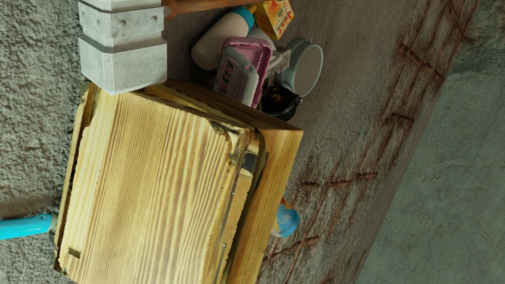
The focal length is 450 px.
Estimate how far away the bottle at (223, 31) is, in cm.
71.6
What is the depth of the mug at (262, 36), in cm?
74.4
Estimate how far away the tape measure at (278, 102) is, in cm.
83.4
